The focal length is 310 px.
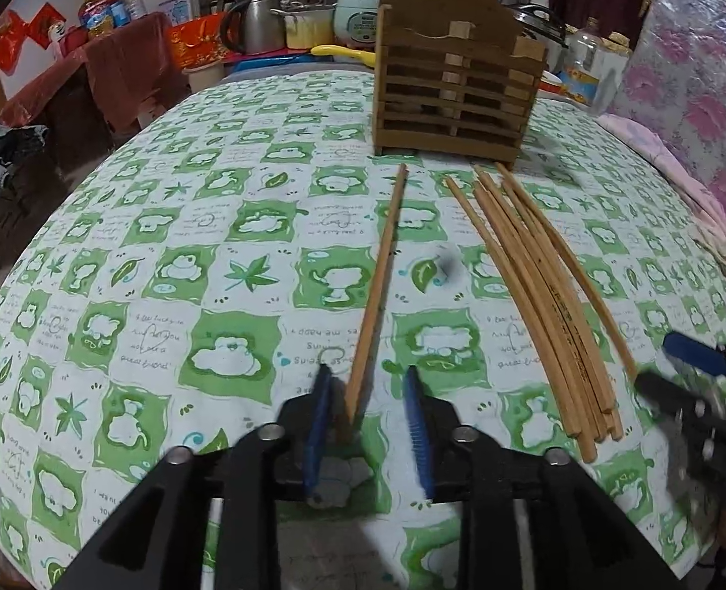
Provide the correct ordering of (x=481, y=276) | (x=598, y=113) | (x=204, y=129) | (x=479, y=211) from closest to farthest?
1. (x=481, y=276)
2. (x=479, y=211)
3. (x=204, y=129)
4. (x=598, y=113)

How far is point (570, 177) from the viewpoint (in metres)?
0.277

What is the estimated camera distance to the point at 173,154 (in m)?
0.261

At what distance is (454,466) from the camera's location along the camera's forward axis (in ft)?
0.226

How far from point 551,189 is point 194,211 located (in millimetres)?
316

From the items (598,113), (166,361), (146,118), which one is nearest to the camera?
(166,361)

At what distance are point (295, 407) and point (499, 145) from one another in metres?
0.279

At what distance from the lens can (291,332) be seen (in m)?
0.141

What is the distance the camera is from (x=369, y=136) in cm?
28.0

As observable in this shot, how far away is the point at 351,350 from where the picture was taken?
0.137 meters

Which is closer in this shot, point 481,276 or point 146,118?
point 481,276

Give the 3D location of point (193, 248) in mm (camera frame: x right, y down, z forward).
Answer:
(-106, -29, 172)

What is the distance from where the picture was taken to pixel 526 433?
11.4 cm

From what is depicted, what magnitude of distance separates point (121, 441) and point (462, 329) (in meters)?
0.173

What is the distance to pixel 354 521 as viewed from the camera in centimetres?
9.0

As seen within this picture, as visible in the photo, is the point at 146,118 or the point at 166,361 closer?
the point at 166,361

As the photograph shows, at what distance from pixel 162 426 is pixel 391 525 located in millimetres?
101

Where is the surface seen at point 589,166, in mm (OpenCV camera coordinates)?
(301, -174, 307)

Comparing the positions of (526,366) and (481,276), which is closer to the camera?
(526,366)

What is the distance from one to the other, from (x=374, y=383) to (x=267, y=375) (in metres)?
0.046

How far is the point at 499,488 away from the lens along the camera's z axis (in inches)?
2.17

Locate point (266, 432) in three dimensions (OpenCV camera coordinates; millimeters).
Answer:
(-26, 37, 76)

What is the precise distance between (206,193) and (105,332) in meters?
0.130
